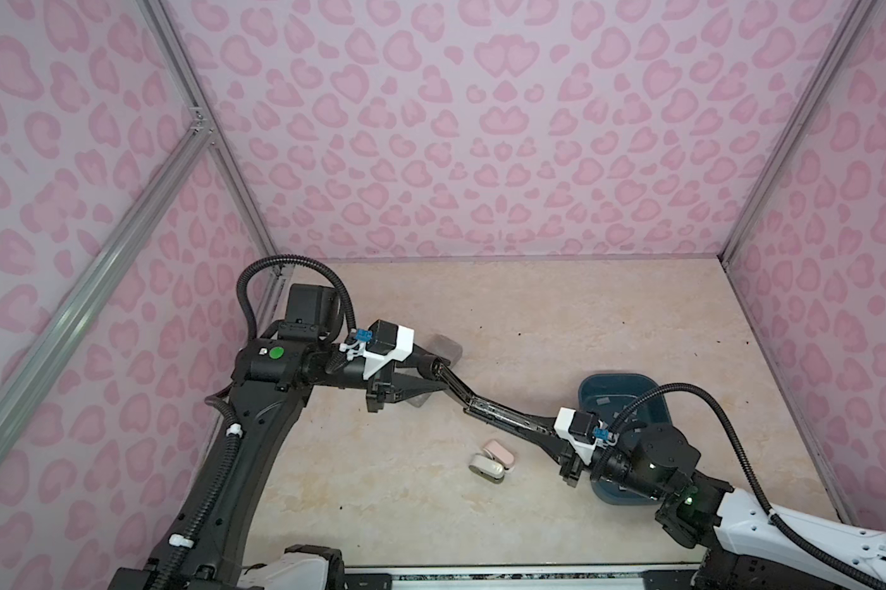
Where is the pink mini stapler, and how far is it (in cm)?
(497, 451), 87.7 cm
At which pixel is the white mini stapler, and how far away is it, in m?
(483, 466), 0.864 m
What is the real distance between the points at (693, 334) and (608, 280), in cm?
23.8
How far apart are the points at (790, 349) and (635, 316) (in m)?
0.336
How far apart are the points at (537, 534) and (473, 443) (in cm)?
19.6
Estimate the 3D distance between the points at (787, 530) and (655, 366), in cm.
52.5
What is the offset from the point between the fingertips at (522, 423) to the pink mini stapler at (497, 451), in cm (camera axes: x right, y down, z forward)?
-3.0, 9.8, 17.7
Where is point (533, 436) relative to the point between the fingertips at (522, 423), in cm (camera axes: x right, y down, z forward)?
1.5, 1.8, -0.6
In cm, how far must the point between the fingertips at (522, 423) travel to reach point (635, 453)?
16.7
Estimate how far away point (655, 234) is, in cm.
121.7
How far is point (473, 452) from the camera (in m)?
0.905
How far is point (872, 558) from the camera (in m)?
0.462
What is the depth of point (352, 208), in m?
1.144
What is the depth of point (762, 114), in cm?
97.5
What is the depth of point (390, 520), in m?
0.833
